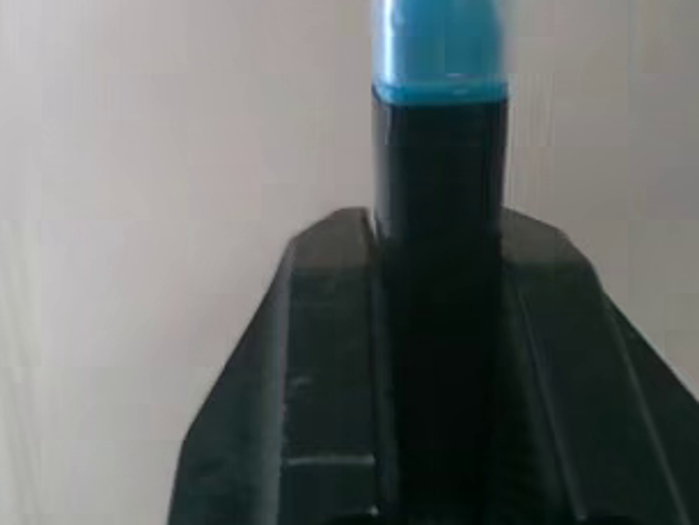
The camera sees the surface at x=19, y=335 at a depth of 25.5 cm.
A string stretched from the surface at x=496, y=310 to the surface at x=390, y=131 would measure 1.7 cm.
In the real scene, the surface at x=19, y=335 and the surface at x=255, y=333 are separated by 19.8 cm, point to point.
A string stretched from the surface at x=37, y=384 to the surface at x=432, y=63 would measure 20.3 cm.
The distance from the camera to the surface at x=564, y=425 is 6.5 cm.
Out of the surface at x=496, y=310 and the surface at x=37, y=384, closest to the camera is the surface at x=496, y=310.
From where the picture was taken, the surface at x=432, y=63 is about 7.2 cm away.
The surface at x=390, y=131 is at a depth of 7.4 cm.
